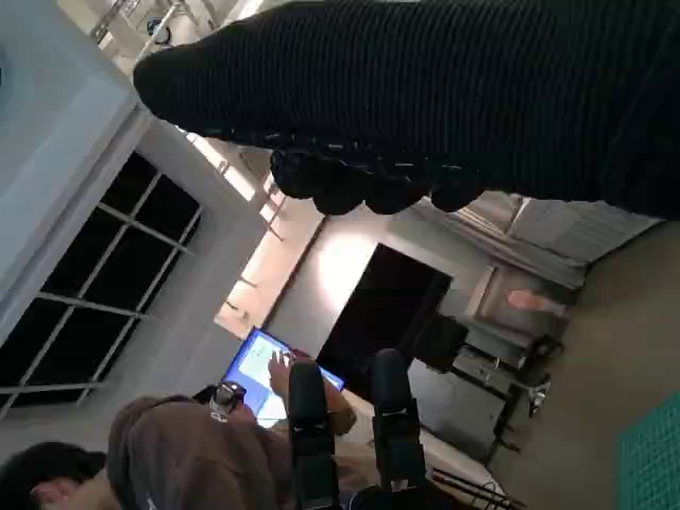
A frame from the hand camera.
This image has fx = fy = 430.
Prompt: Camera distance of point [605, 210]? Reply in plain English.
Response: Measured from the camera, point [605, 210] is 2.86 metres away.

